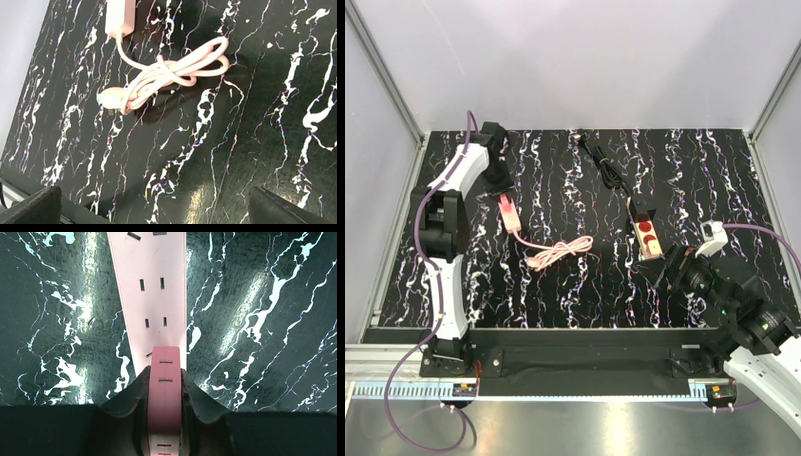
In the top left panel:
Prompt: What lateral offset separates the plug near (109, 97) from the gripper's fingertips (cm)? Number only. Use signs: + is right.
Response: -6.3

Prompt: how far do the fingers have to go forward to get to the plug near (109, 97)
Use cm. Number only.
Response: 26.8

